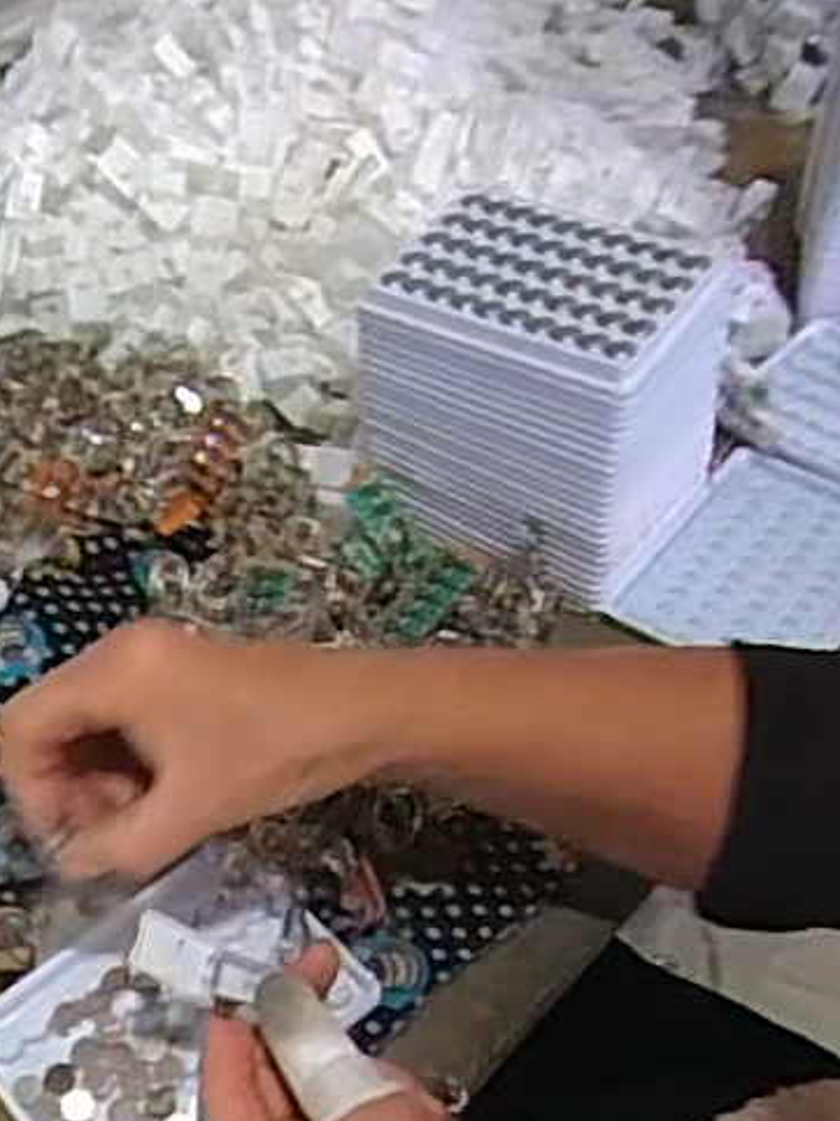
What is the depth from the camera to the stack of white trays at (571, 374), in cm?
59.9
